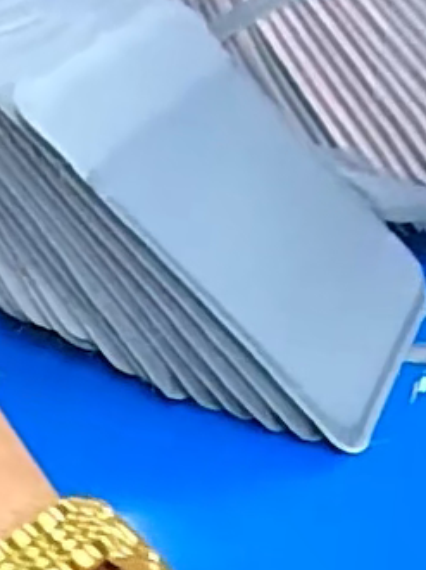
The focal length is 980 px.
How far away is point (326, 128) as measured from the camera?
85.5 centimetres

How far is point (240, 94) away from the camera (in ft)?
2.46

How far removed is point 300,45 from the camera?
85.5 cm

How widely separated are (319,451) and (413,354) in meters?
0.13

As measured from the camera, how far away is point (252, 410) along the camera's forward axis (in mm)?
641

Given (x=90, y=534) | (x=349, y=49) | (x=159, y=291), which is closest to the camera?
(x=90, y=534)

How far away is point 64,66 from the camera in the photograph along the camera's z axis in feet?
2.18

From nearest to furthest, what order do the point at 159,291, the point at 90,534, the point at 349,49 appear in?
the point at 90,534 < the point at 159,291 < the point at 349,49

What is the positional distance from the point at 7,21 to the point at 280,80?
0.869ft

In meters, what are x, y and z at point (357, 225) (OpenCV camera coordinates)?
(0.114, -0.046, 0.784)

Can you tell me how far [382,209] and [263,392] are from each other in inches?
9.78

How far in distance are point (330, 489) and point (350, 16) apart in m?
0.42

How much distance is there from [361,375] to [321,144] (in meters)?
0.20

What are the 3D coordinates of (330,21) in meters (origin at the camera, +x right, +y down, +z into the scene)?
(0.098, -0.221, 0.849)

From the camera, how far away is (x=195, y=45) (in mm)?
731

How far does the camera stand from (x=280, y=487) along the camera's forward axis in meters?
0.65

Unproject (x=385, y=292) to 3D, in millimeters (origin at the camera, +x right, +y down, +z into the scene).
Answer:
(134, 7, 774)

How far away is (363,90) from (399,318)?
210mm

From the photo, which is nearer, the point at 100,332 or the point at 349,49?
the point at 100,332

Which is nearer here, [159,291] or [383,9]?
[159,291]

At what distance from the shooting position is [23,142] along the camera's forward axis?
607 millimetres

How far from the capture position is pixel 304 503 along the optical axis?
642mm
